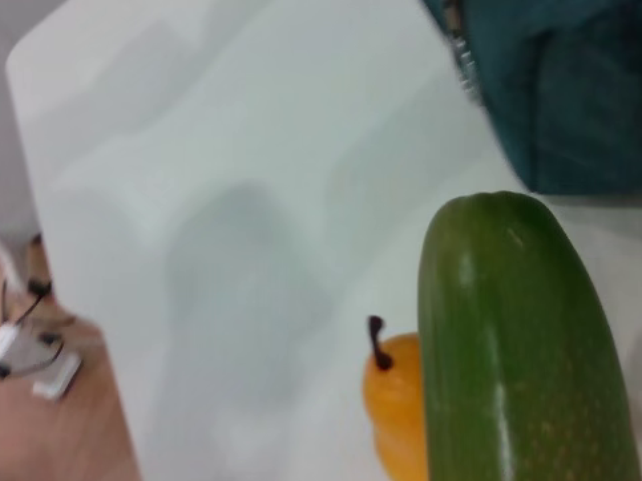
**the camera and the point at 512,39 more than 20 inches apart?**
no

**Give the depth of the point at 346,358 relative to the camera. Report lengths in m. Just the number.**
0.383

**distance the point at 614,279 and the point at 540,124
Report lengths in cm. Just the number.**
8.1

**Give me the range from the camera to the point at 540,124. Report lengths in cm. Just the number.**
30.6

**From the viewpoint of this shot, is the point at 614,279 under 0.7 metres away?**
yes

